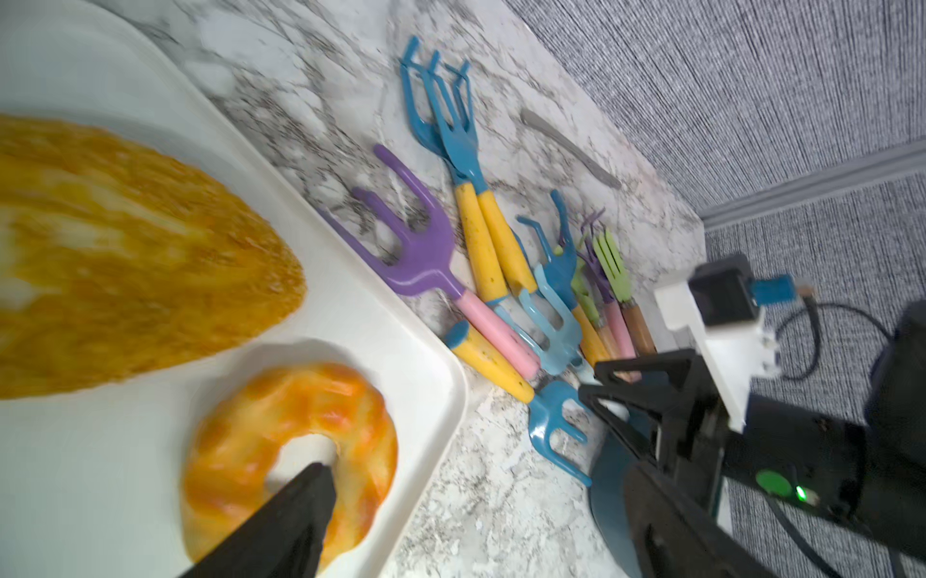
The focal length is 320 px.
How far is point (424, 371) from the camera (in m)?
0.25
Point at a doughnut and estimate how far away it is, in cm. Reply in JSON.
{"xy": [294, 402], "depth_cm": 16.8}
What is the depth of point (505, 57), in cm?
36.9
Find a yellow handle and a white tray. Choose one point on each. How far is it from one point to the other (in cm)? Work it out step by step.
Yellow handle: at (516, 268), depth ≈ 30.5 cm
White tray: at (91, 448), depth ≈ 13.8 cm
Difference in the image plane ≈ 22.1 cm
Depth difference = 30.5 − 13.8 = 16.7 cm
Total distance = √(difference in the image plane² + depth difference²) = √(22.1² + 16.7²) = 27.7 cm
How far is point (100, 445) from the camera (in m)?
0.14
